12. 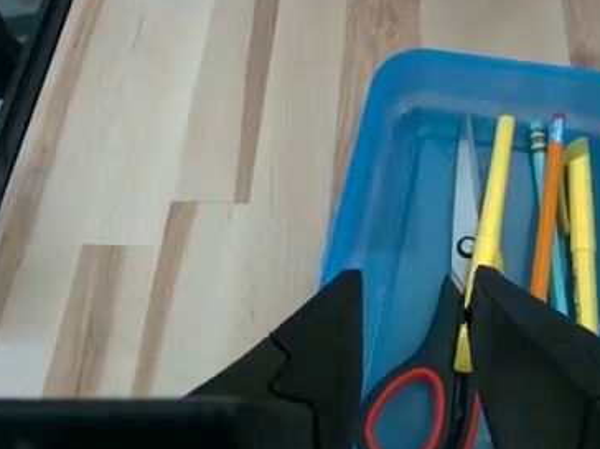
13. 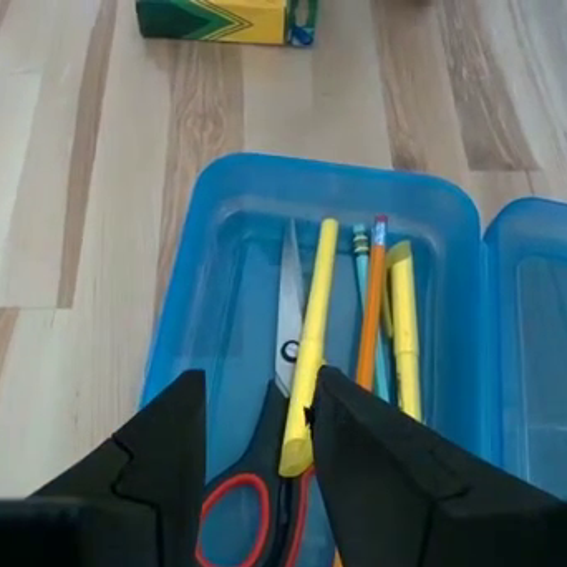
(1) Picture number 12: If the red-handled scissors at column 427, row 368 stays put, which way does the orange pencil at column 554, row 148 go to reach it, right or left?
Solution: left
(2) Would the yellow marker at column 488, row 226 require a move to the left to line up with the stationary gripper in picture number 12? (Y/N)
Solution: Y
